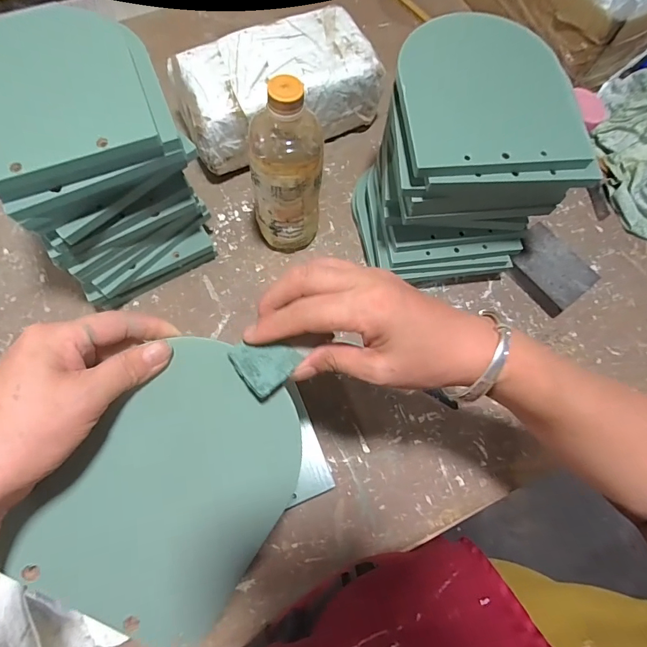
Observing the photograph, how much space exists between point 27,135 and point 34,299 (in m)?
0.232

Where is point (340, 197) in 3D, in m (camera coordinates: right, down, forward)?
(0.022, -0.167, 0.526)

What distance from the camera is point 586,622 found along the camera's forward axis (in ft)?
0.641

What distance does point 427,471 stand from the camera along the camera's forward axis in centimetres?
41.6

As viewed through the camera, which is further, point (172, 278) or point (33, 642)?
point (172, 278)

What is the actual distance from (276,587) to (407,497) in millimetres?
154

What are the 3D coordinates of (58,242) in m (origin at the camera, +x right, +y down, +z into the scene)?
(-0.239, -0.073, 0.355)

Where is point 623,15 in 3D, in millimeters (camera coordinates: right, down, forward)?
(370, -379, 490)

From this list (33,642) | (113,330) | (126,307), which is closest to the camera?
(113,330)

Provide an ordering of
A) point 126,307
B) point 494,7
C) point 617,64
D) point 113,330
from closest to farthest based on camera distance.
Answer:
point 113,330, point 126,307, point 617,64, point 494,7

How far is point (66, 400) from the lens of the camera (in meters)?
0.190

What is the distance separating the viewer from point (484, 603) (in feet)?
0.676

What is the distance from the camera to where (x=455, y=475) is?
1.361ft

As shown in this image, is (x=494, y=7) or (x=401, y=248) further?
(x=494, y=7)

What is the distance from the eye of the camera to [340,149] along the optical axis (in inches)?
21.63

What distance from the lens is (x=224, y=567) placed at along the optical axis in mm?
246

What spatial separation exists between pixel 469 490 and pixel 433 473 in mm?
40

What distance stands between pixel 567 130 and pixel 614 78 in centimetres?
41.8

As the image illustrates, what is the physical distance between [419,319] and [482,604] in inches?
6.02

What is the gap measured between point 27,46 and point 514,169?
0.422 meters

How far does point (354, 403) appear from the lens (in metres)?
0.434

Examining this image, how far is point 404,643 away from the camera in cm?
20.4

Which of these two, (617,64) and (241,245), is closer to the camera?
(241,245)
